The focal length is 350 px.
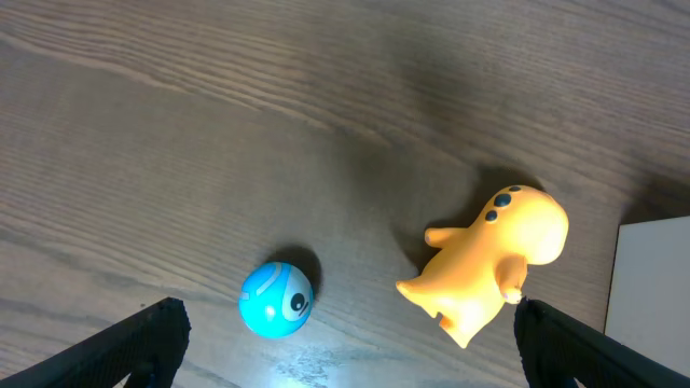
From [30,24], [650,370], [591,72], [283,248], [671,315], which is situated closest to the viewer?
[650,370]

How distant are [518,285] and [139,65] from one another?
413mm

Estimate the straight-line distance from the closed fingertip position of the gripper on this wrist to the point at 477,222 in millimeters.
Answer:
217

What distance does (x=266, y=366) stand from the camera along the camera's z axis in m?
0.307

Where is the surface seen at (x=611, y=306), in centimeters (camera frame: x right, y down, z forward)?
(22.6, 9.6, 29.6)

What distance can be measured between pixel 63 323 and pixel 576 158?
50.6 centimetres

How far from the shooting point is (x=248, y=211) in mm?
334

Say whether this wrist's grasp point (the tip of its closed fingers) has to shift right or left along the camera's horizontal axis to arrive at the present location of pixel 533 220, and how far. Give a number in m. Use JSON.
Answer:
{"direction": "right", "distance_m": 0.141}

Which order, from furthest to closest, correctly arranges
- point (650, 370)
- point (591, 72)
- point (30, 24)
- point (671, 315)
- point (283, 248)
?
point (30, 24), point (591, 72), point (283, 248), point (671, 315), point (650, 370)

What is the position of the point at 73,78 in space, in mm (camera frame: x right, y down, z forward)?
(-292, -124, 369)

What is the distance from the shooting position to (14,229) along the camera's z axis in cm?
33.9

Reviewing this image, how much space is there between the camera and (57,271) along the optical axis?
0.330 m

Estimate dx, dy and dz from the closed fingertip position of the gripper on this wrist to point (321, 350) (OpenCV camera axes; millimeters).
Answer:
(-22, 104, 213)

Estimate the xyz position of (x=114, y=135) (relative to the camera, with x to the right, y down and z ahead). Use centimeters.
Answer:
(-23.8, -6.0, 35.4)

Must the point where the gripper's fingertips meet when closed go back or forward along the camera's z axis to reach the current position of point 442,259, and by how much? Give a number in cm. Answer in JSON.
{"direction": "forward", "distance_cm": 18.7}

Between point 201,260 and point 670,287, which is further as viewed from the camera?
point 201,260

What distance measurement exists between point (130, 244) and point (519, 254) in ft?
1.122

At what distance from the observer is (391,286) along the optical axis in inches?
12.45

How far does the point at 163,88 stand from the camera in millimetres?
362

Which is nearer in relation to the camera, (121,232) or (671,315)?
(671,315)

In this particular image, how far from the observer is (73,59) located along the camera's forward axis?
373mm

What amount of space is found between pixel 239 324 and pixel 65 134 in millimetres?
268

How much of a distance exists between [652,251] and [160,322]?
320 mm

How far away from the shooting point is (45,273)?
0.330 metres

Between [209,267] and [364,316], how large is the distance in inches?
5.91

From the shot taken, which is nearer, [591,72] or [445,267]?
[445,267]

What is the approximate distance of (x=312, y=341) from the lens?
0.310m
